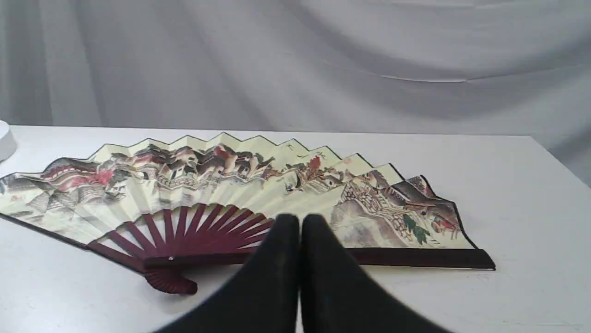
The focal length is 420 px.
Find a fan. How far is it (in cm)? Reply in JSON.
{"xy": [221, 184], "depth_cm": 52.6}
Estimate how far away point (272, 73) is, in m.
1.510
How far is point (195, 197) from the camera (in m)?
0.501
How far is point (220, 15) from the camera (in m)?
1.409
